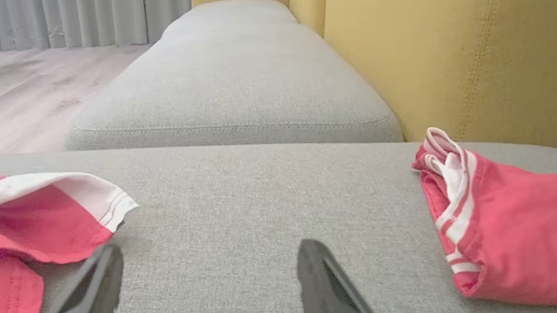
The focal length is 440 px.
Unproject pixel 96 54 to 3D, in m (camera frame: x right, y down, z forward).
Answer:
(-1.444, -0.822, 3.414)

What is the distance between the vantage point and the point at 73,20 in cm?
370.4

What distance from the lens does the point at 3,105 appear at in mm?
2098

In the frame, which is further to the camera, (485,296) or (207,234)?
(207,234)

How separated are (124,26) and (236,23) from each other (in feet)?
8.334

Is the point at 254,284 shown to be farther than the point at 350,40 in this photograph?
No

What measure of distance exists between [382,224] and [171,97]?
52.4 centimetres

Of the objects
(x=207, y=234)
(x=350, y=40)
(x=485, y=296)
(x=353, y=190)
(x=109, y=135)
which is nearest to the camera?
(x=485, y=296)

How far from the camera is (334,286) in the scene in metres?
0.092

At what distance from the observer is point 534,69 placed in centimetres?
62.3

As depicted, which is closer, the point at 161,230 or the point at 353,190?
the point at 161,230

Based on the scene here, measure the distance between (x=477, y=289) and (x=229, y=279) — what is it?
5.29 inches

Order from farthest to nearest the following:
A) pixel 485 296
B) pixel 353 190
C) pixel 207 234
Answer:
pixel 353 190 → pixel 207 234 → pixel 485 296

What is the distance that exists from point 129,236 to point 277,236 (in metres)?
0.105

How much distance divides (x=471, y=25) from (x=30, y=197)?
1.909ft

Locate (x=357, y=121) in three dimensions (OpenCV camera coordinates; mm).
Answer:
(119, -52, 724)

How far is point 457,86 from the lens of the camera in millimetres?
667

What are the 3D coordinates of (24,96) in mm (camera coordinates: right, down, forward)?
(-1371, -339, 2229)

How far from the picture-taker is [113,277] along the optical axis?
0.090m

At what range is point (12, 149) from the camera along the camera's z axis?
151.6 centimetres

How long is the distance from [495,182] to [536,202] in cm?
3.2

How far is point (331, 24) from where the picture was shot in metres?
1.557

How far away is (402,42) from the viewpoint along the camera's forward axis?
2.760 ft
